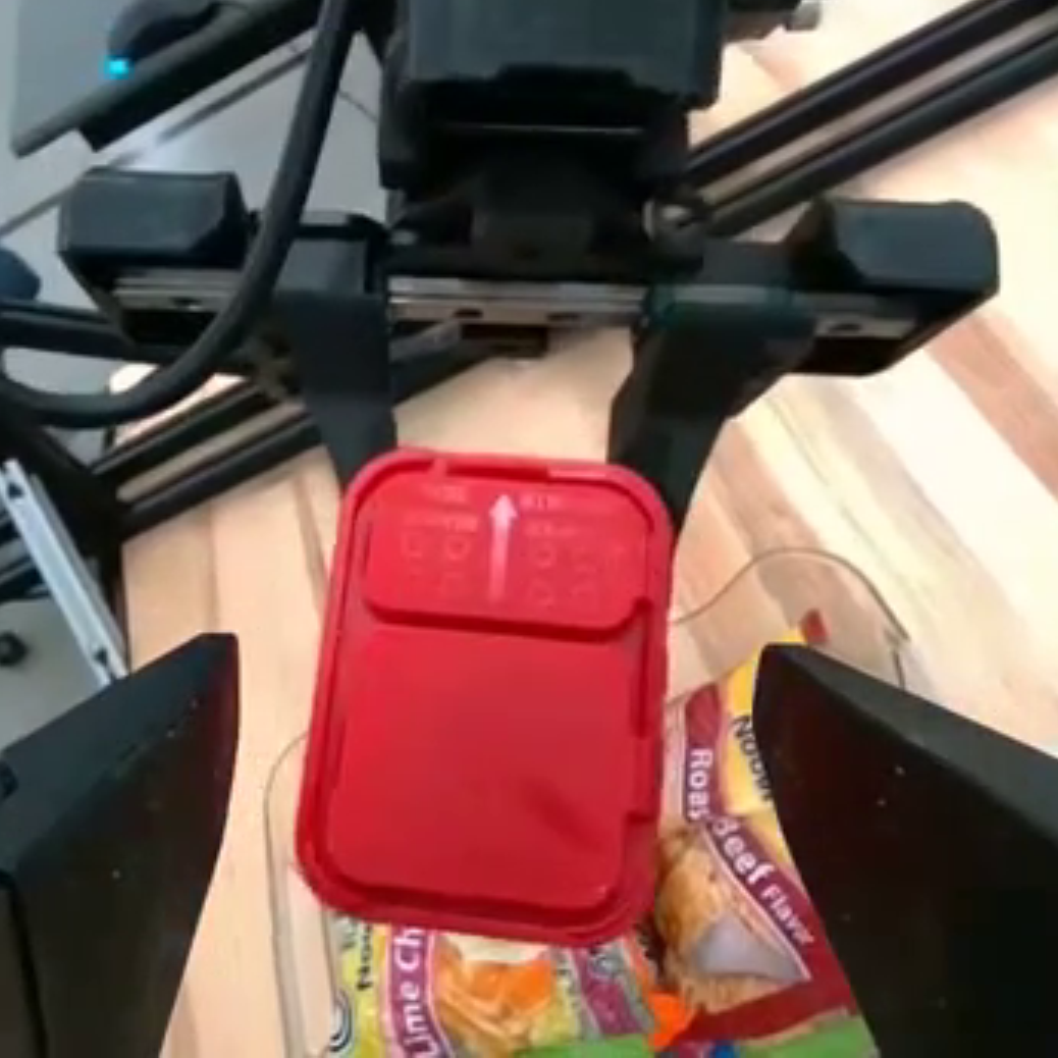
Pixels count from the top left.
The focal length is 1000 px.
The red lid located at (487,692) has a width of 5 centimetres.
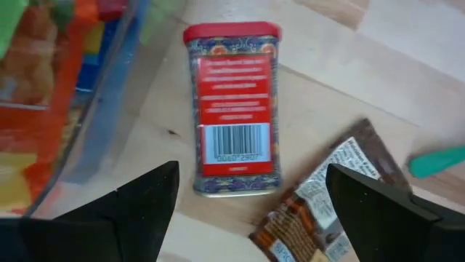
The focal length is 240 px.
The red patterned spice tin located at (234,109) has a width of 4 centimetres.
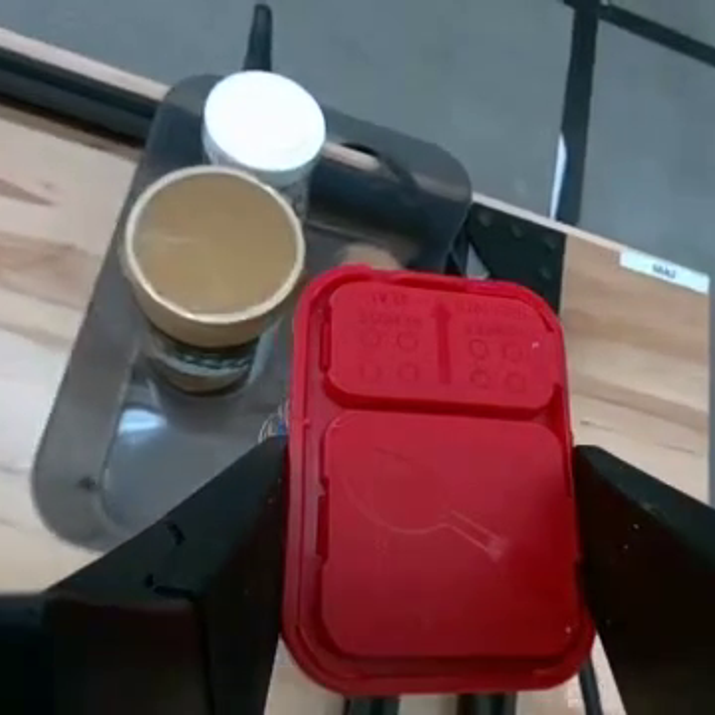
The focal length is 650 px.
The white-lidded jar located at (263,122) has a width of 5 centimetres.
